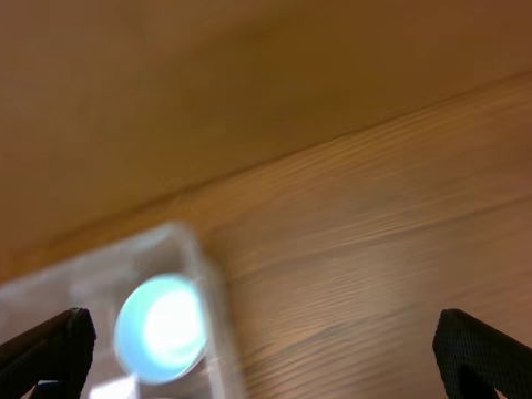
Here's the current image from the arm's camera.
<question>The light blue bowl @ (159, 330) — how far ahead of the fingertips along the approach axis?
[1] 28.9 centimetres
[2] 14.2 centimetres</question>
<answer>[1] 28.9 centimetres</answer>
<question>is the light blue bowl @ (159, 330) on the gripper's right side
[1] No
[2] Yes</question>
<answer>[1] No</answer>
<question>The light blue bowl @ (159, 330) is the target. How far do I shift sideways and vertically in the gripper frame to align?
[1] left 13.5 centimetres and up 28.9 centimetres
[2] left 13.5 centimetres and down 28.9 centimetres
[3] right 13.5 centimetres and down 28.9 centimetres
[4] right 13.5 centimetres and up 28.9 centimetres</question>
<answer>[2] left 13.5 centimetres and down 28.9 centimetres</answer>
